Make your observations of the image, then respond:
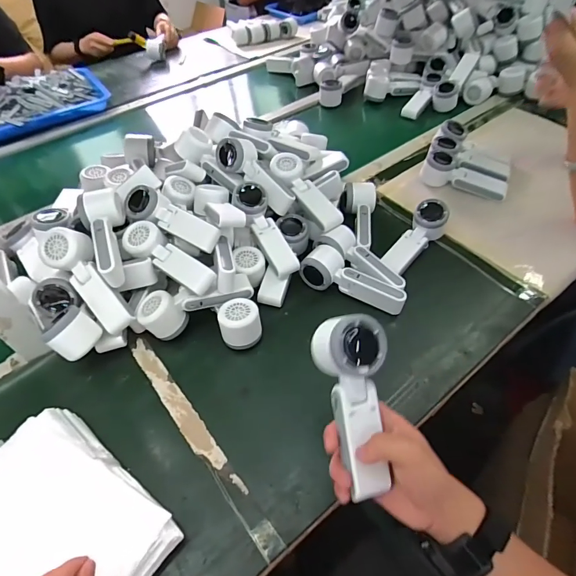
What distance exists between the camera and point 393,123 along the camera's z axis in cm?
104.4

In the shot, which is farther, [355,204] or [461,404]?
[461,404]

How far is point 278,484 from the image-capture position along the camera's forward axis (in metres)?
0.455

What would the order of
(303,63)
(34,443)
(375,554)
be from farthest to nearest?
(303,63) → (375,554) → (34,443)

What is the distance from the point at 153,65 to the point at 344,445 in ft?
4.663

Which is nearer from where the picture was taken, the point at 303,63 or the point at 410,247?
the point at 410,247

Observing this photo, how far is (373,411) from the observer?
0.375m

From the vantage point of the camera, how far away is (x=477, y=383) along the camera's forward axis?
1.188 meters

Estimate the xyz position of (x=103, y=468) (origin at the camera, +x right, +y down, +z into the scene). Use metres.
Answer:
(-0.206, 0.200, 0.432)

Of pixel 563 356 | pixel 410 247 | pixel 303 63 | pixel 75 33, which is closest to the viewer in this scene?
pixel 410 247

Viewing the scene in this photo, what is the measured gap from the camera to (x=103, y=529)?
39.2cm

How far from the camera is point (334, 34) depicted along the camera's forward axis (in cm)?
117.0

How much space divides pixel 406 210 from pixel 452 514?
1.816 feet

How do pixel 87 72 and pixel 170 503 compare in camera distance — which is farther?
pixel 87 72

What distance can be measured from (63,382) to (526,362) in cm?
102.1

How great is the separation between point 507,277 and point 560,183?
0.204 metres

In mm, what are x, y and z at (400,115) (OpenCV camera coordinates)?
(292, -448, 1013)

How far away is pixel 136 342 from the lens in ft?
1.900

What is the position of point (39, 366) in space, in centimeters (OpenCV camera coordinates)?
(-34.7, 11.0, 54.4)

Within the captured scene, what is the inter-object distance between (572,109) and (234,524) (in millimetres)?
771

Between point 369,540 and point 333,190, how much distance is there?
0.549 meters

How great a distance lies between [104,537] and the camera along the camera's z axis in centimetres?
38.6

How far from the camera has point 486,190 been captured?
75.1 centimetres
